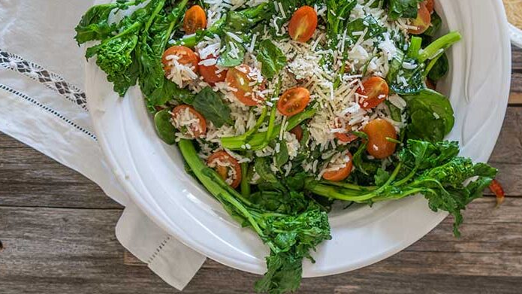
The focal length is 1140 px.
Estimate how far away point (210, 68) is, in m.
0.847
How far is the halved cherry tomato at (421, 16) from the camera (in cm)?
86.6
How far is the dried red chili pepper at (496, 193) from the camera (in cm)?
96.0
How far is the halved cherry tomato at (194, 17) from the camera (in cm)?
85.7
